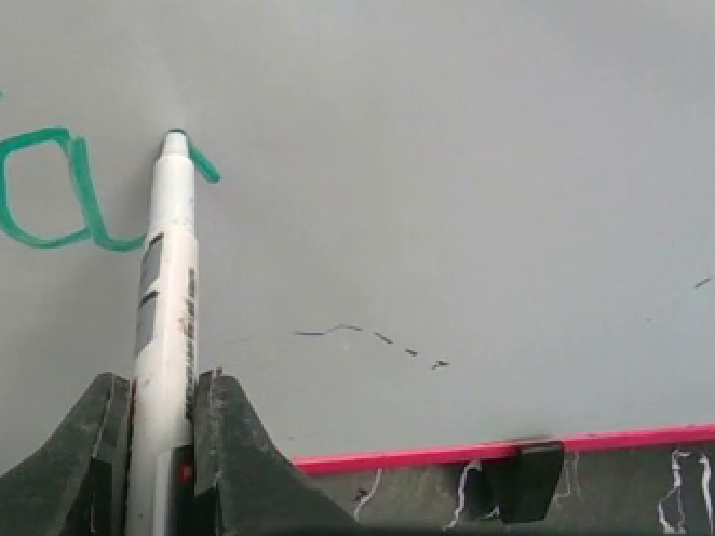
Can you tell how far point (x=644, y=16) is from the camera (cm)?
~19.0 centimeters
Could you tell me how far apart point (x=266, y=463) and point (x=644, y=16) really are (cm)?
~12.8 centimeters
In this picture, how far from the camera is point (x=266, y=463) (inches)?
~4.1 inches
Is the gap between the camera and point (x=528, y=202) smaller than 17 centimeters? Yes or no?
no
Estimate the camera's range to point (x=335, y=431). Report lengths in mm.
~252 millimeters
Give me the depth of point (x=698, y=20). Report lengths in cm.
~19.3 centimeters
